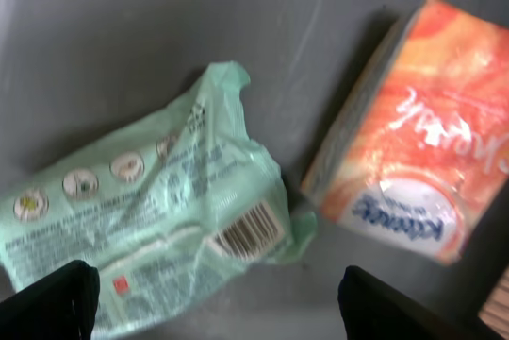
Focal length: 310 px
Q1. What is the Euclidean distance between the light teal packet near 159,206 and the orange packet near 413,166? (in centimeters)
A1. around 8.7 cm

Q2. Set the gripper width for the white barcode label: how wide is it? (in centimeters)
A2. around 1.6 cm

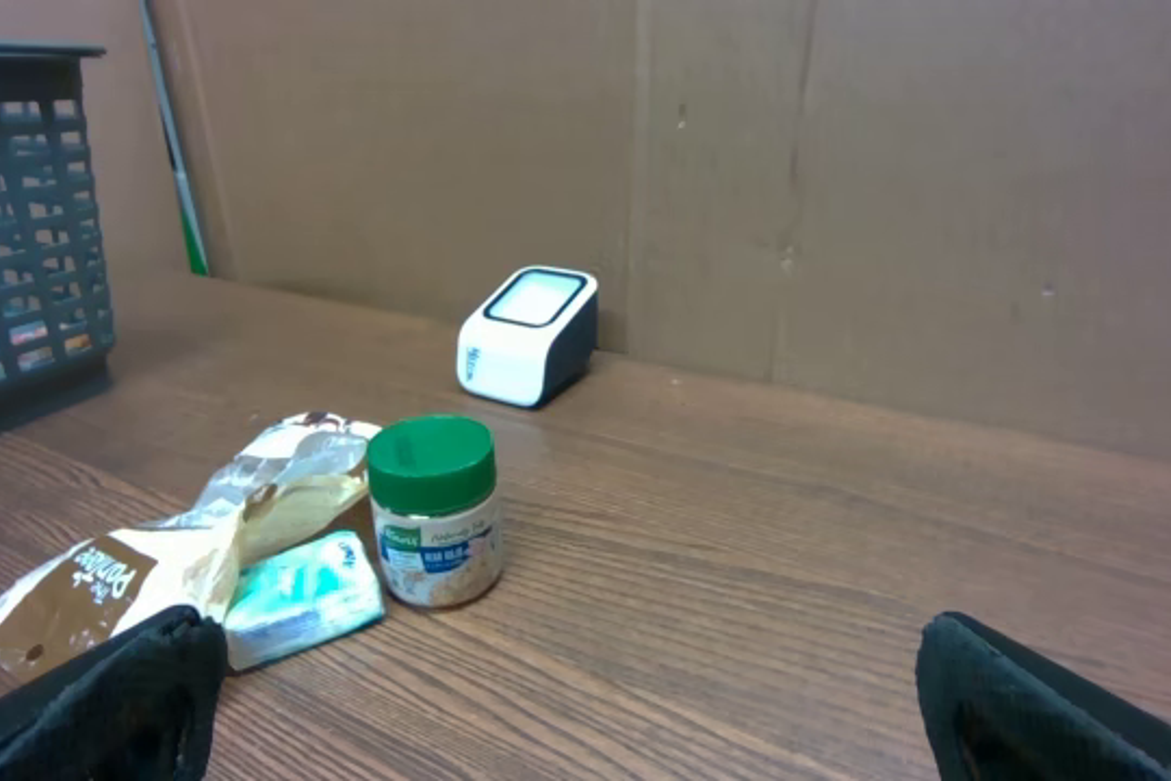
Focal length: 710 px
Q3. What is the Euclidean distance between the basket near 5,311 and the jar near 432,474? (in centimeters)
A3. around 43.2 cm

Q4. Set the gripper width for the jar: how wide is it? (in centimeters)
A4. around 6.5 cm

